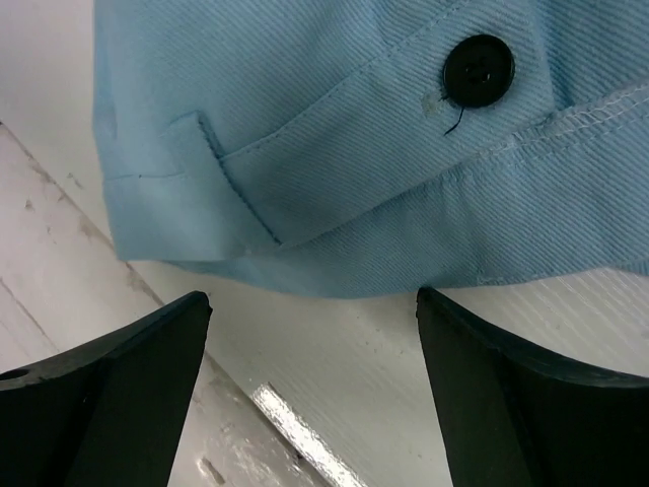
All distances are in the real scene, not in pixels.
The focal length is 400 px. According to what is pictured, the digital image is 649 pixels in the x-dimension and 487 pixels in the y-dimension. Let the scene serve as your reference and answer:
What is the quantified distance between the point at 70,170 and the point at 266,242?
0.147 metres

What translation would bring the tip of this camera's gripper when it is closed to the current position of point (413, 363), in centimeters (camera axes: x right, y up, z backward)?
(4.1, -2.9, -1.4)

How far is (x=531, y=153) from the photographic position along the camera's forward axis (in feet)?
0.347

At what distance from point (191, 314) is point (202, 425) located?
0.408 feet

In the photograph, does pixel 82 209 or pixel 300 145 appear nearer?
pixel 300 145

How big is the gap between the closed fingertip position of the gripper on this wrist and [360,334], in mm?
34

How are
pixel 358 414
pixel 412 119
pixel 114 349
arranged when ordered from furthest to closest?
pixel 358 414
pixel 412 119
pixel 114 349

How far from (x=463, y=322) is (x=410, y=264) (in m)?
0.033

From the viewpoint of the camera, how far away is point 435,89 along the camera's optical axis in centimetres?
10.7

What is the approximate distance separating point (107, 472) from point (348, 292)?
0.092m

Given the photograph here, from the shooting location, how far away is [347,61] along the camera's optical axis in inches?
4.28

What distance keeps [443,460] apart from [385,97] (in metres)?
0.147

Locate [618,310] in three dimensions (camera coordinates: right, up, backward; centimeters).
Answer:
(9.5, -2.1, -12.9)

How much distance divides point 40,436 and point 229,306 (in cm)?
13.2

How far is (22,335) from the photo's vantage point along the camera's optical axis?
0.274m

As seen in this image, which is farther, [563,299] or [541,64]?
[563,299]

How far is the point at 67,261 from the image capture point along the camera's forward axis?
236mm

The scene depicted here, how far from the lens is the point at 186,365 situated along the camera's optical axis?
4.91 inches

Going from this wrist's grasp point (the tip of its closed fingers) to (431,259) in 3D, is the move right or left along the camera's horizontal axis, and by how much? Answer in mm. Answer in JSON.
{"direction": "right", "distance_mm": 39}

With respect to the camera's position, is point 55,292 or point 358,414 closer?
point 358,414

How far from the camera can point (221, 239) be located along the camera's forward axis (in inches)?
5.69

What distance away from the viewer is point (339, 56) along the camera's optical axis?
0.108 metres

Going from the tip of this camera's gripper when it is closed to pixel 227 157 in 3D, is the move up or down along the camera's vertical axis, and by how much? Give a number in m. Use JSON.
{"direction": "up", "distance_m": 0.046}

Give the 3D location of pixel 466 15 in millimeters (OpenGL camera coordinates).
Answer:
(35, 58, -100)

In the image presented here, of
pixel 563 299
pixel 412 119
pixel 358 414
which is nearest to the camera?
pixel 412 119

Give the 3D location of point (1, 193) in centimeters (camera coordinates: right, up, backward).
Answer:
(-20.2, 3.3, -24.6)

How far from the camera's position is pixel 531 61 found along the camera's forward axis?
0.320 ft
